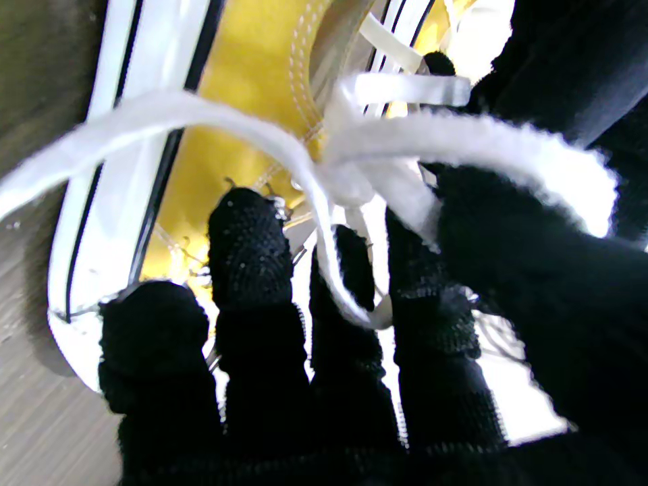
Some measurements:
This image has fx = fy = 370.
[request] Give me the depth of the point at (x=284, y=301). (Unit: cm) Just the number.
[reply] 10
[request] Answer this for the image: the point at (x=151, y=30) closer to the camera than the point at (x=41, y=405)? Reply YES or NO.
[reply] YES
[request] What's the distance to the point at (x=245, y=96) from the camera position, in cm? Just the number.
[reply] 11
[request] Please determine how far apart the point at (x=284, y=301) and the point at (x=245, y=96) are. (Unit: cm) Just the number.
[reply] 6
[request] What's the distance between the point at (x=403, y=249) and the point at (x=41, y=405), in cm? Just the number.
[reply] 20
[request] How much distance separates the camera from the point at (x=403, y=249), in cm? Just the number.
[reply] 11
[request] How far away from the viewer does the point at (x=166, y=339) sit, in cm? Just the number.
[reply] 9
